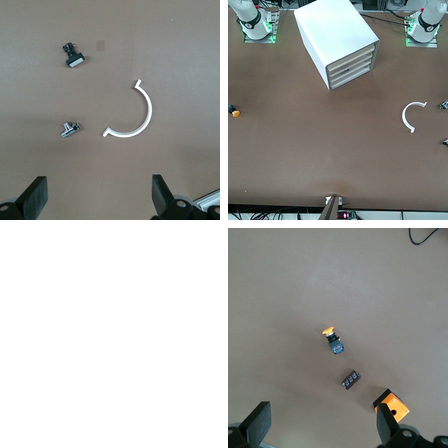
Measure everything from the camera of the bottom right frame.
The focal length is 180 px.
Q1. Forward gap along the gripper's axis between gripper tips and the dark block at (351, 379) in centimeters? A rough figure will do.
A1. 40 centimetres

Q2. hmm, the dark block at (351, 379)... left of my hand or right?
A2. Right

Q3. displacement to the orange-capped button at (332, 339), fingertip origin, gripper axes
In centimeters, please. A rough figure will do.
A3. Right by 0 centimetres, up by 2 centimetres, forward by 39 centimetres

